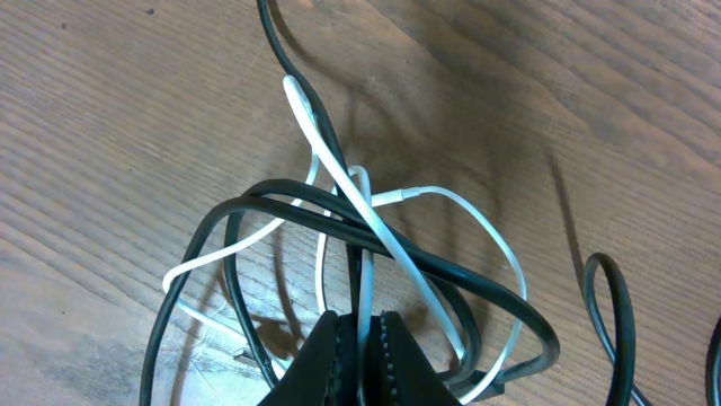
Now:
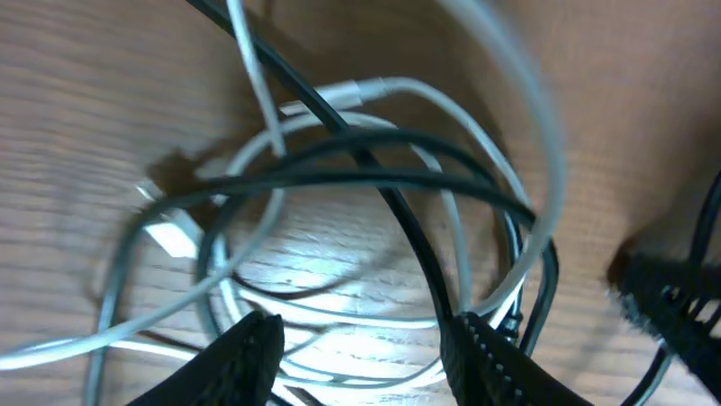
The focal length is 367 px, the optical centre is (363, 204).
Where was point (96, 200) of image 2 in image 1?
[305, 248]
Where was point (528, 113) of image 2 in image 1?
[581, 265]
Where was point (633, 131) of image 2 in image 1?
[654, 296]
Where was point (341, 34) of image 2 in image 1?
[474, 192]
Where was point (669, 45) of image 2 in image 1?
[681, 246]
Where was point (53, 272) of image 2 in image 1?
[263, 285]
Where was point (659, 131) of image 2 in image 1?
[673, 301]
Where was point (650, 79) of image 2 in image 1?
[667, 264]
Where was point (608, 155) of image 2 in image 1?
[634, 308]
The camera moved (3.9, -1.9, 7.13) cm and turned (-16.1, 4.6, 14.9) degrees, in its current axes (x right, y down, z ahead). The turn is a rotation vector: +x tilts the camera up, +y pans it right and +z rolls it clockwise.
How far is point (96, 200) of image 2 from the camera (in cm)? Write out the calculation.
Same point in image 1: (305, 248)
Lens distortion: small
With the camera's turn undone = (305, 248) rotated by (16.1, -4.6, -14.9) degrees = (275, 163)
Shift in x = 275 - 96 = 179 px
Pixels from centre = 275 - 363 = -88 px
Depth = (focal length × move right - pixels from centre × move ahead) / shift = (367 × 3.9 - (-88) × 7.13) / 179 = (1431.3 - (-627.44)) / 179 = 2058.74 / 179 = 11.5 cm
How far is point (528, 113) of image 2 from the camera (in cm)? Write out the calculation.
Same point in image 1: (581, 265)
Lens distortion: small
With the camera's turn undone = (581, 265) rotated by (16.1, -4.6, -14.9) degrees = (541, 109)
Shift in x = 541 - 528 = 13 px
Pixels from centre = 541 - 363 = 178 px
Depth = (focal length × move right - pixels from centre × move ahead) / shift = (367 × 3.9 - 178 × 7.13) / 13 = (1431.3 - 1269.14) / 13 = 162.16 / 13 = 12.5 cm
